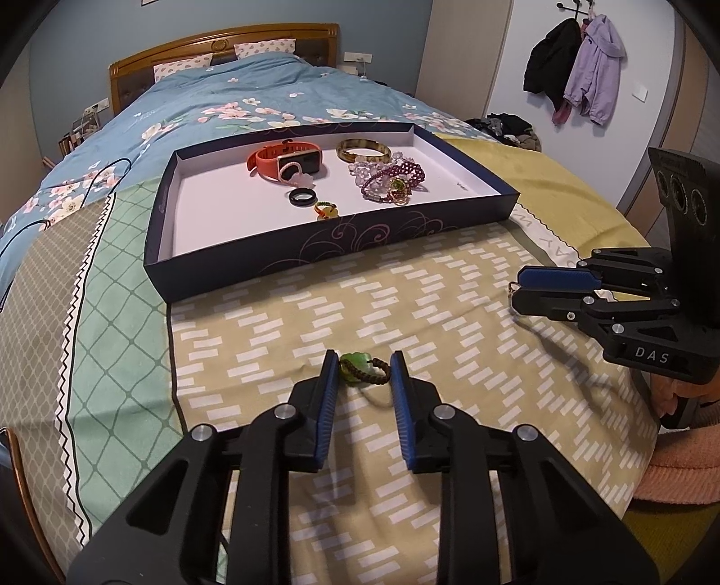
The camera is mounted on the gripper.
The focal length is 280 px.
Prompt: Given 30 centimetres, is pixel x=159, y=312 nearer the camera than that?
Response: yes

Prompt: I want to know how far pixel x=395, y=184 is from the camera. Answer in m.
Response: 0.235 metres

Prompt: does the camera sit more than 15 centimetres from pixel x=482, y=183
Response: yes

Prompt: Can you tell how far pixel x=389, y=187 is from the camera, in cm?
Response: 23.3 centimetres

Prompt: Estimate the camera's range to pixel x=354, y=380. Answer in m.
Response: 0.124 metres

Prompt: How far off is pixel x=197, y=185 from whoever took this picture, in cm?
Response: 22.2 centimetres

